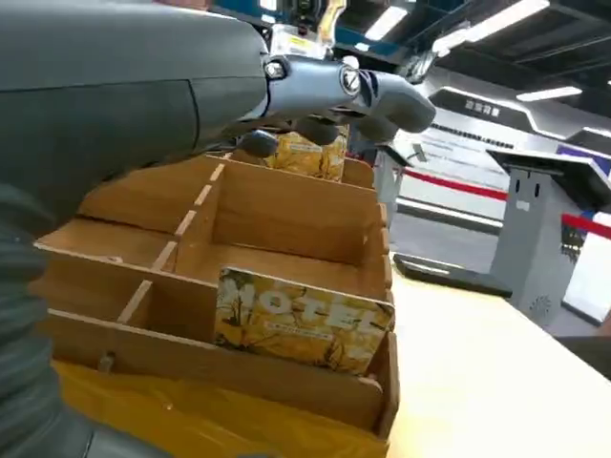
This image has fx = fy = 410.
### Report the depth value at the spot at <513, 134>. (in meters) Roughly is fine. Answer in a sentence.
The camera depth at the spot at <513, 134> is 5.7m.

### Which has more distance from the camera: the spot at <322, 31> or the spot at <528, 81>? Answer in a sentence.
Of the pair the spot at <528, 81> and the spot at <322, 31>, the one farther out is the spot at <528, 81>.

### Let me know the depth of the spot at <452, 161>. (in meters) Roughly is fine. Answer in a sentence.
Relative to the camera, the spot at <452, 161> sits at a depth of 5.8m.

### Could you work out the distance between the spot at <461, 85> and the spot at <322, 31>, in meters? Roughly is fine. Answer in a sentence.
The direct distance between the spot at <461, 85> and the spot at <322, 31> works out to 4.4m.

